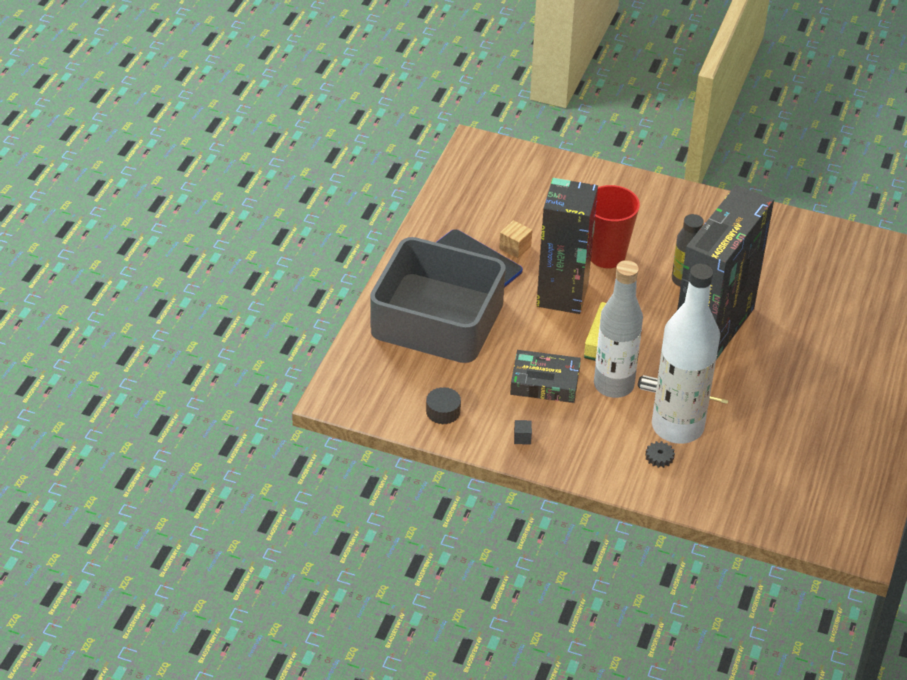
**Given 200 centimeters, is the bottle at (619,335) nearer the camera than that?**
No

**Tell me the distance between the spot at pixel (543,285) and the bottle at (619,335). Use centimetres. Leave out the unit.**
22

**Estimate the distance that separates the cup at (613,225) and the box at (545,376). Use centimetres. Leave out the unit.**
28

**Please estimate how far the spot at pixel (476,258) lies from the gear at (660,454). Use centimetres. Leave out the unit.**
43

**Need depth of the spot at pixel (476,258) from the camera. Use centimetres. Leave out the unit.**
295

